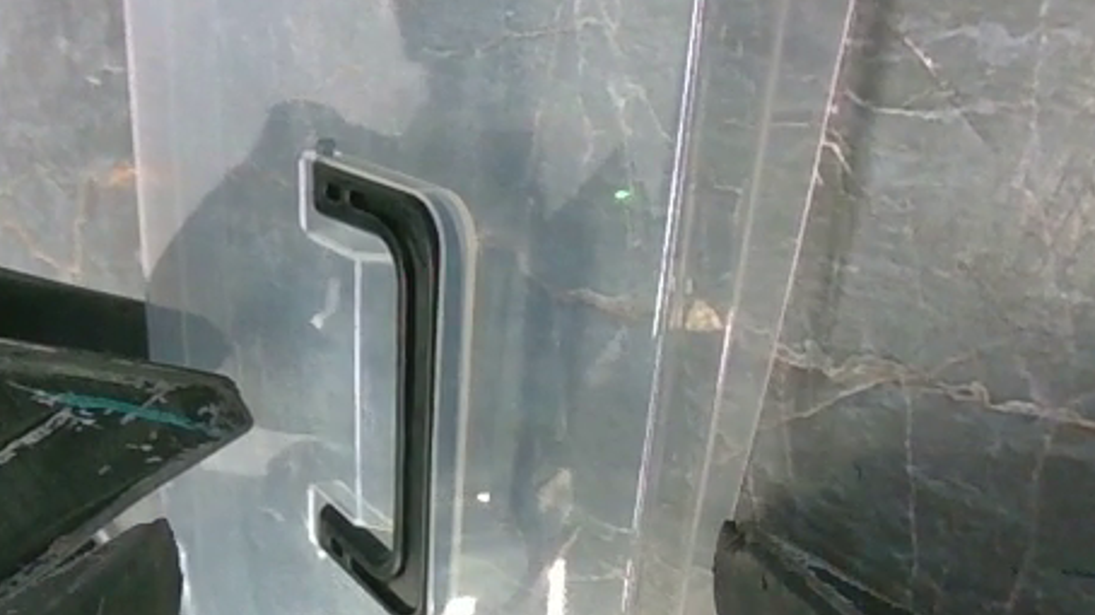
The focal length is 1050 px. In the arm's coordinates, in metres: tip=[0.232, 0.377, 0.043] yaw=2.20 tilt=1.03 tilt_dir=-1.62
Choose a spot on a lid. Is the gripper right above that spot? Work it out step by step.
Lid: pixel (485, 47)
Going straight down, the gripper lands at: (620, 486)
Gap right in the image ≈ -0.033 m
Gap up in the image ≈ 0.069 m
Image right, in the arm's axes = (cos(yaw), sin(yaw)) = (cos(2.20), sin(2.20)) = (-0.589, 0.808)
Image up, in the arm's axes = (-sin(yaw), cos(yaw)) = (-0.808, -0.589)
Move = gap right · image right + gap up · image up = -0.033 · (-0.589, 0.808) + 0.069 · (-0.808, -0.589) = (-0.036, -0.067) m
Goal = tip + move = (0.232, 0.377) + (-0.036, -0.067) = (0.196, 0.310) m
Distance to move = √((-0.036)² + (-0.067)²) = 0.076 m
Lined up (within 0.02 m)? 0.076 ≥ 0.02, so no
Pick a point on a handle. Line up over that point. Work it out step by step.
Handle: pixel (387, 211)
Going straight down, the gripper lands at: (620, 486)
Gap right in the image ≈ -0.062 m
Gap up in the image ≈ 0.039 m
Image right, in the arm's axes = (cos(yaw), sin(yaw)) = (cos(2.20), sin(2.20)) = (-0.589, 0.808)
Image up, in the arm's axes = (-sin(yaw), cos(yaw)) = (-0.808, -0.589)
Move = gap right · image right + gap up · image up = -0.062 · (-0.589, 0.808) + 0.039 · (-0.808, -0.589) = (0.005, -0.073) m
Goal = tip + move = (0.232, 0.377) + (0.005, -0.073) = (0.237, 0.304) m
Distance to move = √(0.005² + (-0.073)²) = 0.073 m
Lined up to begin with (within 0.02 m)? 0.073 ≥ 0.02, so no
